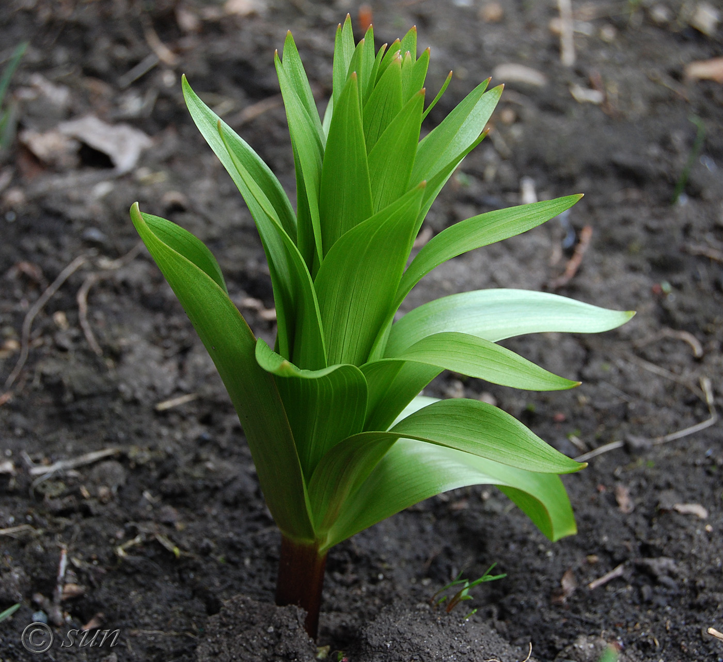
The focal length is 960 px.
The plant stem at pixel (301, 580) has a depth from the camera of 39 cm.
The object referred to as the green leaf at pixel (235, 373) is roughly 14 cm long.
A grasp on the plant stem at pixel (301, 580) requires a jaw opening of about 2 cm.
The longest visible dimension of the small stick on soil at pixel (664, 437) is 8 cm.
